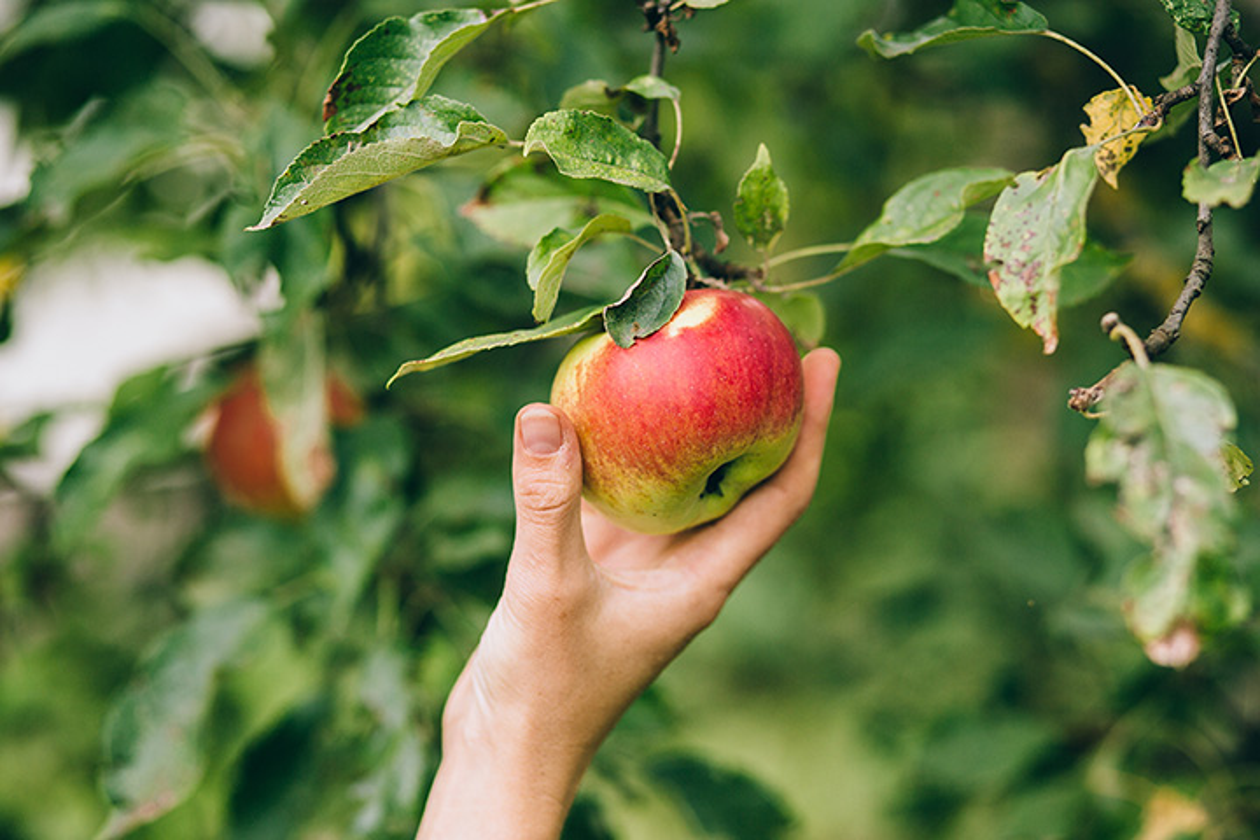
Next: the leaf with brown spot located at column 1038, row 240 or the spot at column 541, row 697, which is closer to the camera? the leaf with brown spot located at column 1038, row 240
Next: the yellowing leaf located at column 1113, row 125 or the spot at column 630, row 602, which is closer to the camera? the yellowing leaf located at column 1113, row 125
Next: the apple held in hand located at column 685, row 412 or the spot at column 1175, row 485, which is closer to the camera? the spot at column 1175, row 485
Give the 3D distance separating the apple held in hand located at column 685, row 412 and the yellowing leaf located at column 1113, row 125. No need to be exact. 6in
the depth at the leaf stem located at column 1098, row 62? No need to be exact. 16in
Under 30in from the camera, the spot at column 527, row 618? (Y/N) Y
What's the 3D distance the leaf stem located at column 1098, row 62 to the spot at column 1175, row 485? No need to be exact. 6in
